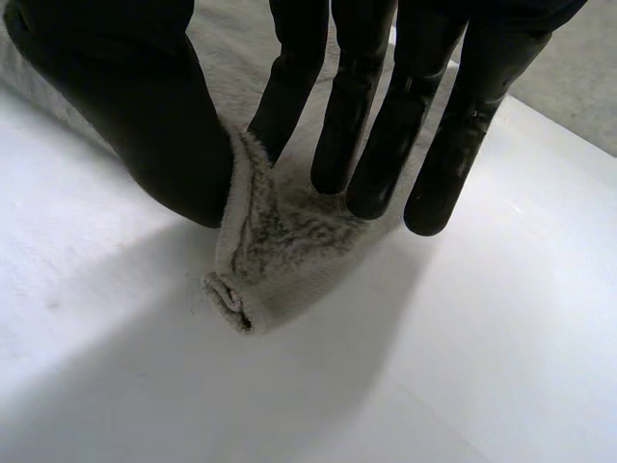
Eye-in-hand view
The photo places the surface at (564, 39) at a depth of 48.3 cm.
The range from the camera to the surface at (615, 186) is 43.1 cm.
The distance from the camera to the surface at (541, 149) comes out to 43.1 cm.
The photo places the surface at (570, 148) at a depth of 46.3 cm.
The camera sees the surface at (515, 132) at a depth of 43.8 cm.
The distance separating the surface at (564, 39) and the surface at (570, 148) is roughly 14.6 cm.
